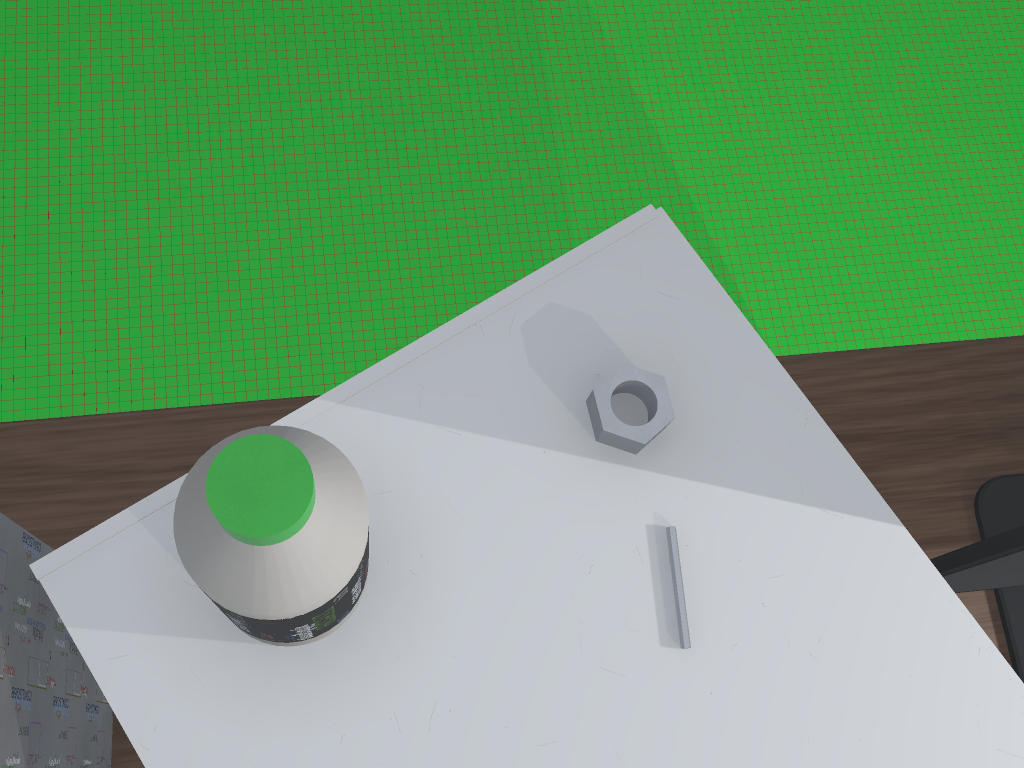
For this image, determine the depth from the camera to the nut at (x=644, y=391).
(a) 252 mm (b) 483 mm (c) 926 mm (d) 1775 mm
b

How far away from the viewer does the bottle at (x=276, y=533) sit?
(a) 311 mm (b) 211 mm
a

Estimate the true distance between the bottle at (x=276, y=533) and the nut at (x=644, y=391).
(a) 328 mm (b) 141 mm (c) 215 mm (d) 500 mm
c

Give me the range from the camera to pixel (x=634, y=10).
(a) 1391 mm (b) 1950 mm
b

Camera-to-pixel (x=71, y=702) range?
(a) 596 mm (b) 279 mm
a

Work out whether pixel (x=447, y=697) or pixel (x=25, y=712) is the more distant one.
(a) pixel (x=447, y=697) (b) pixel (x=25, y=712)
b

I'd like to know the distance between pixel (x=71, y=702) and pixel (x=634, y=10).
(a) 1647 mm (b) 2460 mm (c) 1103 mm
a

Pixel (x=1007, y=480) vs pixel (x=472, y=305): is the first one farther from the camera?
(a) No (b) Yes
a

